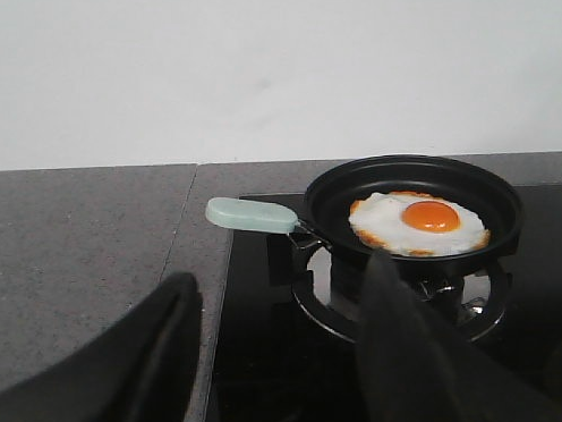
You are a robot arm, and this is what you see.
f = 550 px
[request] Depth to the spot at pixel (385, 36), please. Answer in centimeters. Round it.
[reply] Around 64 cm.
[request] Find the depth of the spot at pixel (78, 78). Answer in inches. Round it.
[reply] About 26 in.
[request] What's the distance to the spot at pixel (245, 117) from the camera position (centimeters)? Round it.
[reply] Roughly 69 cm.
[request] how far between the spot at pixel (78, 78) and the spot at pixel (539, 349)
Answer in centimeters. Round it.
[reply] Estimated: 56 cm.
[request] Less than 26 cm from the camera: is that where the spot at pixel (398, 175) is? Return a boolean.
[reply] False
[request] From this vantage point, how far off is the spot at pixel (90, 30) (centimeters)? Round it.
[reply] I'd say 63 cm.
